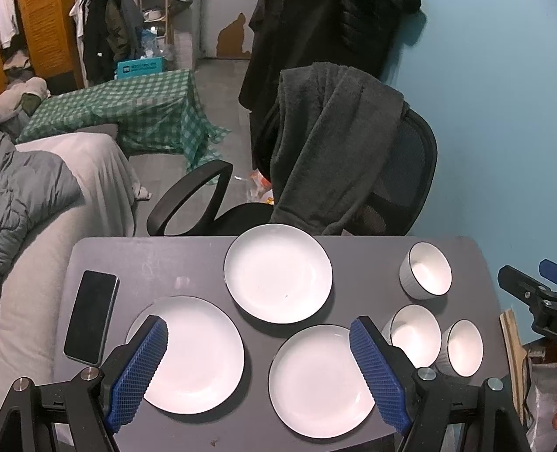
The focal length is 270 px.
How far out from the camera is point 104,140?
92.6cm

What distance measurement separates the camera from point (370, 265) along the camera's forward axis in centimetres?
46.9

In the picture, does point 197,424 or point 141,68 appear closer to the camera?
point 197,424

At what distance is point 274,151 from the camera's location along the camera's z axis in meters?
0.636

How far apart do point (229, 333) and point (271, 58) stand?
0.959 metres

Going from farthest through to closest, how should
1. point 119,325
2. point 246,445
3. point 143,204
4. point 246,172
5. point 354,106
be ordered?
point 246,172 → point 143,204 → point 354,106 → point 119,325 → point 246,445

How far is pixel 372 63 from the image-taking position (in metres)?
0.863

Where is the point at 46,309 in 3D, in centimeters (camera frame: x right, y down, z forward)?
(-62.3, 21.4, 50.2)

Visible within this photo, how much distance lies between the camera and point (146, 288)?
1.228 ft

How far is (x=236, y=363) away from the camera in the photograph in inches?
12.78

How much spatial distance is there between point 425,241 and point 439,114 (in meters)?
0.436

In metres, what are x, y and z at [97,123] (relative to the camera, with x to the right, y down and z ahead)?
(-0.966, -0.583, 1.156)

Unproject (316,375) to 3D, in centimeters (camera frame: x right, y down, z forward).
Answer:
(5.7, 21.2, 34.2)

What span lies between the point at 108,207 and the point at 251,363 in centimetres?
89.1

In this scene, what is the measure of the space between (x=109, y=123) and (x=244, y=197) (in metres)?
0.861

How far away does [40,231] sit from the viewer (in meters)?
0.599

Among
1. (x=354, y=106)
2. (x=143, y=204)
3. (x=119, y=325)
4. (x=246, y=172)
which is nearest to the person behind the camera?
(x=119, y=325)

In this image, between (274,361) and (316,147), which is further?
(316,147)

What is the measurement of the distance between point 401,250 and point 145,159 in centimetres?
141.2

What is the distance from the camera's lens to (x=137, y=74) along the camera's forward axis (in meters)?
1.443

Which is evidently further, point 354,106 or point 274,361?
point 354,106

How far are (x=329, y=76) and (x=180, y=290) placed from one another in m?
0.501

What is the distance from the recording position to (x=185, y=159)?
1.434 metres
